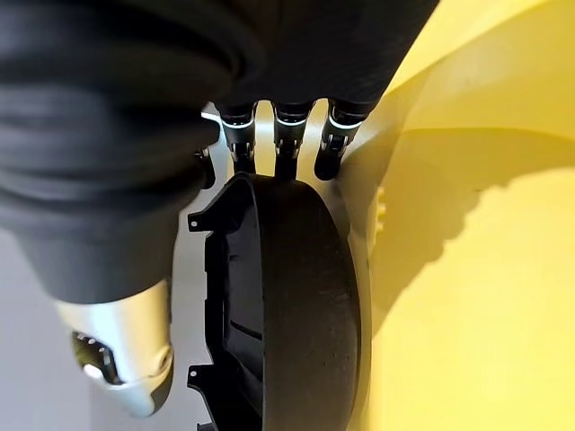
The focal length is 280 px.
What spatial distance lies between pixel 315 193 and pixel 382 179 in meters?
0.030

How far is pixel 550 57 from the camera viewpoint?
0.077m

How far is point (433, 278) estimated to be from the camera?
4.06 inches

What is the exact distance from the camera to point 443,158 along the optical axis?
0.103 meters

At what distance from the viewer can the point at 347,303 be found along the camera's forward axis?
0.116 metres

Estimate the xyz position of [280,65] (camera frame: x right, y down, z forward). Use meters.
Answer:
(0.002, -0.041, 0.070)

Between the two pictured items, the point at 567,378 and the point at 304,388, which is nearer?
the point at 567,378

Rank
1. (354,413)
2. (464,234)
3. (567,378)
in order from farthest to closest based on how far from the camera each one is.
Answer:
(354,413) → (464,234) → (567,378)

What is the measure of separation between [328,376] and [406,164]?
8.9 cm

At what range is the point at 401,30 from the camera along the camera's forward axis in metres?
0.063

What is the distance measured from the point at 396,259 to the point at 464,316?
3.1 centimetres

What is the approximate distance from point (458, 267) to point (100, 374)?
11.5 cm

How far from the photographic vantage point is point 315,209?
127 mm

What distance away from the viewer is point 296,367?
0.099 m

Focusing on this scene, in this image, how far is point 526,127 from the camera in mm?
82

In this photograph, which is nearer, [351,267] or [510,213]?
[510,213]

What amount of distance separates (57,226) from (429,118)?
0.400 feet

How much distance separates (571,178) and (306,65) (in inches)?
2.95

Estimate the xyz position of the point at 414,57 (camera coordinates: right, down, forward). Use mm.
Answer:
(58, -70, 116)

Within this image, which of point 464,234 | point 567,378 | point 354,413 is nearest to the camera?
point 567,378

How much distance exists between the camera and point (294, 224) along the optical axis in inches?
4.57

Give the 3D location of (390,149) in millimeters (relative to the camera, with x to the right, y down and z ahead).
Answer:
(51, -35, 125)

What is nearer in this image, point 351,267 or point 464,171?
point 464,171
